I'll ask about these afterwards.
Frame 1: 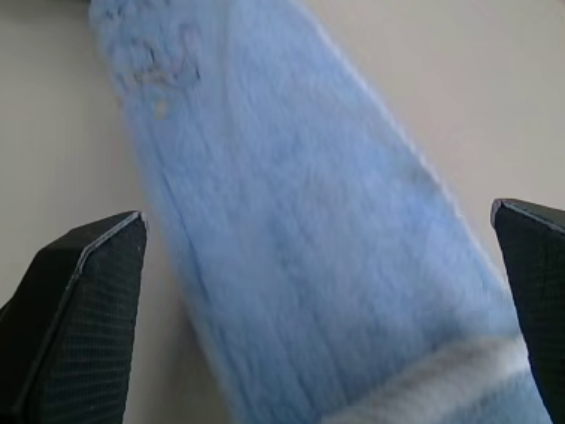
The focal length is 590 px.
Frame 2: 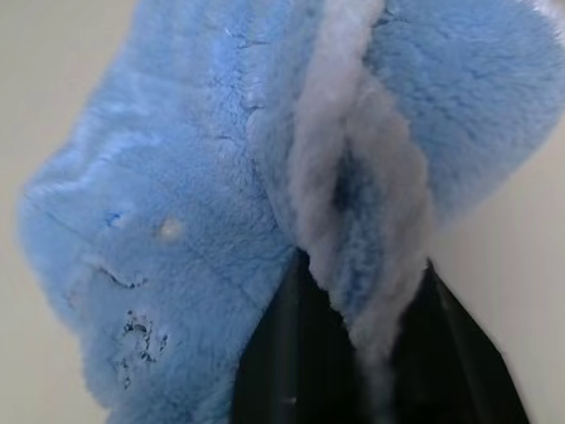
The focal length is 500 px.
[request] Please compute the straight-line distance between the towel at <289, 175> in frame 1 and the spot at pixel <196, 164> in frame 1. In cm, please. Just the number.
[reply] 2.7
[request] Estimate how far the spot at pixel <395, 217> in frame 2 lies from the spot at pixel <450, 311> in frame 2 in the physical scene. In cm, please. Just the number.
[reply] 1.4
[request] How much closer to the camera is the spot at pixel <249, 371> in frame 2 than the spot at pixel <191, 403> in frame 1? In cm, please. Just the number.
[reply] 6.6
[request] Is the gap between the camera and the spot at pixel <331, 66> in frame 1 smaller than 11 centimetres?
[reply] No.
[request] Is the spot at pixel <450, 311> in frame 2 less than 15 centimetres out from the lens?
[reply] Yes.
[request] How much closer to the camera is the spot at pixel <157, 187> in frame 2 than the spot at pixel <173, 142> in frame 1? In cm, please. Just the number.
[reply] 6.1
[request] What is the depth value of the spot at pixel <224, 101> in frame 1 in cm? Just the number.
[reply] 18.8
